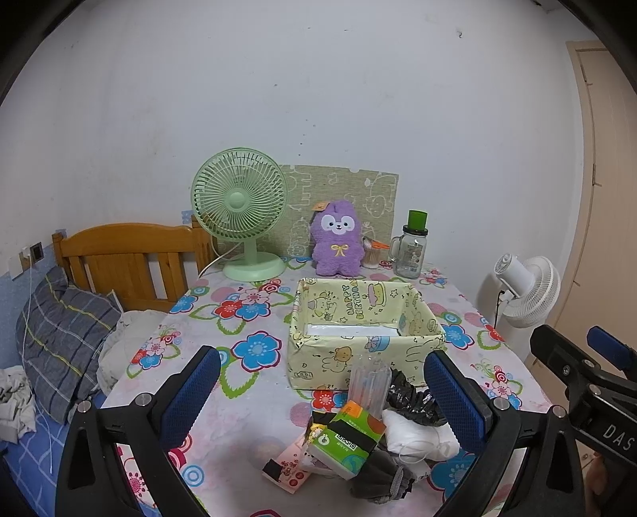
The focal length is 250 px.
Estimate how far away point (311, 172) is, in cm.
66.8
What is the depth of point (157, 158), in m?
0.599
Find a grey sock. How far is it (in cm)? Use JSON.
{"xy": [378, 475], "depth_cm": 16.7}
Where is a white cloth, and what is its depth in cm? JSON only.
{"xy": [418, 436], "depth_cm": 20.1}
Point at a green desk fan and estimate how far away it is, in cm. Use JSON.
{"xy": [241, 211], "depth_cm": 48.4}
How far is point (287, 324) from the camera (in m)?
0.447
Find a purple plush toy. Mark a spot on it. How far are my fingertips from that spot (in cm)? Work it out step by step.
Where the fingertips would meet: pixel (320, 341), depth ≈ 13.1 cm
Purple plush toy: pixel (337, 243), depth ≈ 63.2 cm
Ahead = object depth - fingertip depth = 63.2 - 13.1 = 50.1 cm
Right of the fingertips ≈ 4.4 cm
Down from the fingertips ≈ -12.5 cm
Straight-line distance = √(ahead² + right² + down²) = √(50.1² + 4.4² + (-12.5)²) = 51.8 cm
